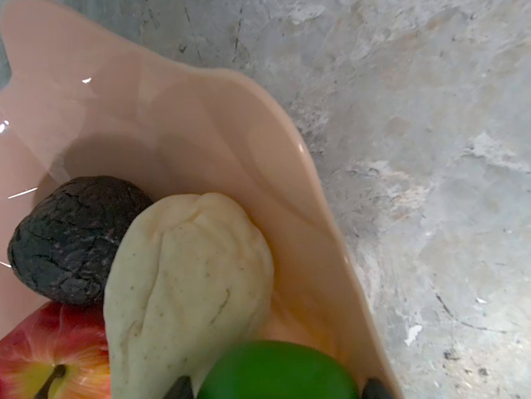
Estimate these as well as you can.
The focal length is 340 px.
If the arm swaps the places of the dark avocado and the cream pear, which way does the dark avocado travel in the image, right or left?
=> Right
Is a leftward sweep from the image centre the one that risks meeting the dark avocado?
=> Yes
If the photo is cropped starting at the upper edge, would the red apple be removed before the dark avocado?
=> No
Ranked by vertical place in the image, with rank 1 nearest the top edge, which of the red apple or the dark avocado has the higher-numbered rank?
=> The red apple
